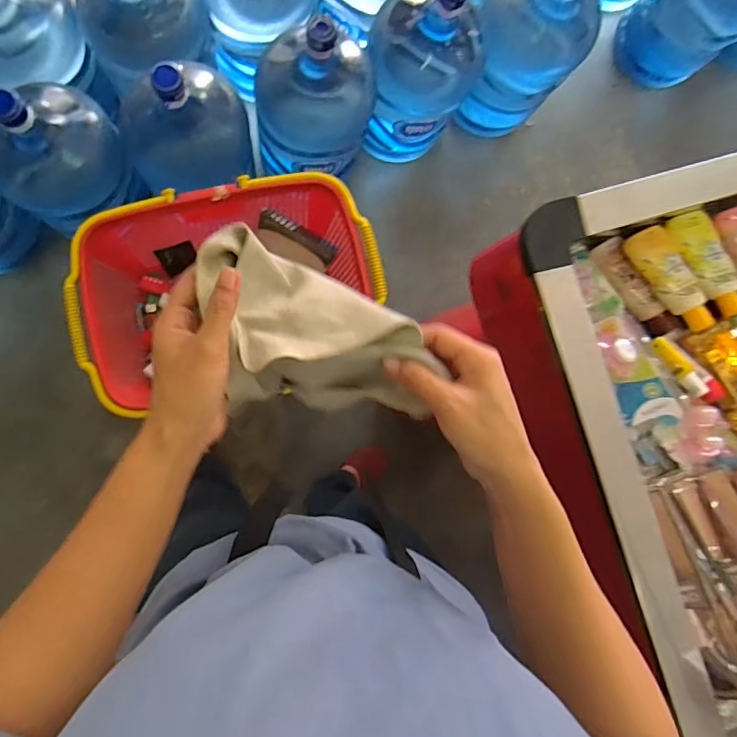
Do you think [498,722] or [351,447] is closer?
[498,722]

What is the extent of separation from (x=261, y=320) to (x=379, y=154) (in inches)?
44.92

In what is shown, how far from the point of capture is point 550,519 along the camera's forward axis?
367 mm

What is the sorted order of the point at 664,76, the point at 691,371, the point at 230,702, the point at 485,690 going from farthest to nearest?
the point at 664,76, the point at 691,371, the point at 485,690, the point at 230,702

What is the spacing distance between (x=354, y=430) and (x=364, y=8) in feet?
3.499

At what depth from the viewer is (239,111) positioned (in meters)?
1.025

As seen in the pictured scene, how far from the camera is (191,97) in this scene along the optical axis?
3.004 feet

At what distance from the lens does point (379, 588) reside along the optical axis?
34.7 cm

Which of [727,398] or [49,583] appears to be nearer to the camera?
[49,583]

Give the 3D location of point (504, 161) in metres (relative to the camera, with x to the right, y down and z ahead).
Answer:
(0.397, -0.618, 1.507)

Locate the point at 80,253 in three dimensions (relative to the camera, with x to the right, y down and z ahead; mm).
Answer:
(-400, -159, 653)

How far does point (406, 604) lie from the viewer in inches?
13.27

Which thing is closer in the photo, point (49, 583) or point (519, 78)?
point (49, 583)

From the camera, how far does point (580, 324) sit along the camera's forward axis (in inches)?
20.25

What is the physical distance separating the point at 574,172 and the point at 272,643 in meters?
1.630

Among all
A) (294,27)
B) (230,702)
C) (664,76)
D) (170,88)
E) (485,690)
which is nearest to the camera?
(230,702)

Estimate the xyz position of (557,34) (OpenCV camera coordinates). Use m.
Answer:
(0.445, -0.799, 1.211)

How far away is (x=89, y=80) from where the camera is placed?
3.585 ft

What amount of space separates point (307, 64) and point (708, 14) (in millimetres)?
1156

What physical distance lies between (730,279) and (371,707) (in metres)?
0.638

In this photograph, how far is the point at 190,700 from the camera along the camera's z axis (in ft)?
0.720

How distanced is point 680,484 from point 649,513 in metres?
0.113

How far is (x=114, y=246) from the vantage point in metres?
0.671
